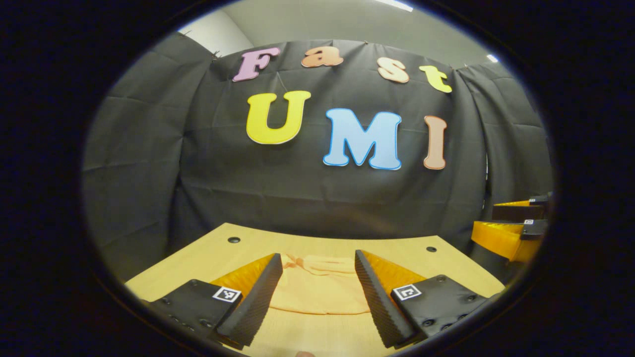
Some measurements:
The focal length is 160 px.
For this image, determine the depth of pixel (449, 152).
About 69.1cm.
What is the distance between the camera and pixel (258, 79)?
About 71.1cm.
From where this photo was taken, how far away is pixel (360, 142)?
About 72.5cm.
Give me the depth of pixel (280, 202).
About 77.5cm.
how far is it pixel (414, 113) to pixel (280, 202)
About 86.1cm.
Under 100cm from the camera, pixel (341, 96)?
Yes.
